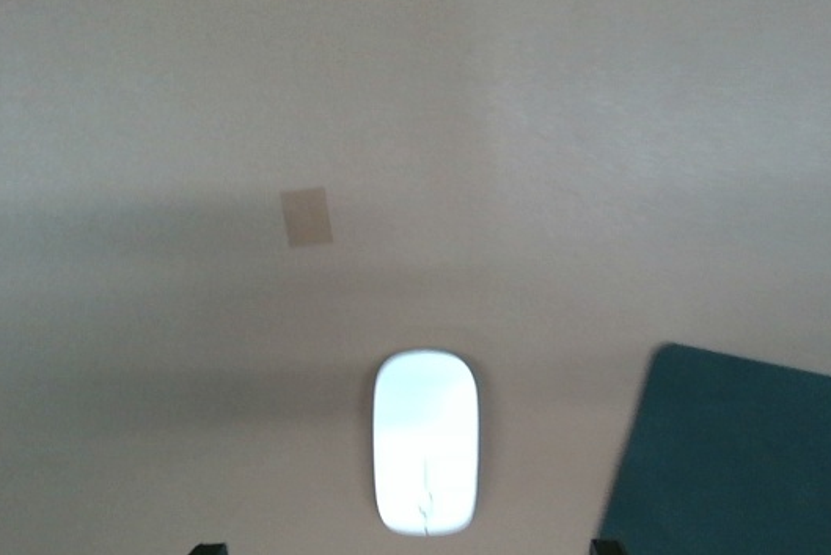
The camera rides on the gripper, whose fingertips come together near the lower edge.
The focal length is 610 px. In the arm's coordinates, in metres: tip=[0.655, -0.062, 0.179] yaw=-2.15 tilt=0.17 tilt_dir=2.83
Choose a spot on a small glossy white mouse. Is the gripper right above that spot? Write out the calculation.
Small glossy white mouse: at (426, 390)
Where the gripper would land: (416, 350)
Offset right in the image: about 0.005 m
Offset up in the image: about -0.022 m
Image right, in the arm's axes = (cos(yaw), sin(yaw)) = (cos(-2.15), sin(-2.15)) = (-0.547, -0.837)
Image up, in the arm's axes = (-sin(yaw), cos(yaw)) = (0.837, -0.547)
Move = offset right * image right + offset up * image up = 0.005 * (-0.547, -0.837) + (-0.022) * (0.837, -0.547) = (-0.021, 0.008) m
New position = tip + move = (0.655, -0.062) + (-0.021, 0.008) = (0.634, -0.054) m
Distance to move = sqrt((-0.021)^2 + 0.008^2) = 0.022 m
Lined up (within 0.02 m)? 0.022 >= 0.02, so no
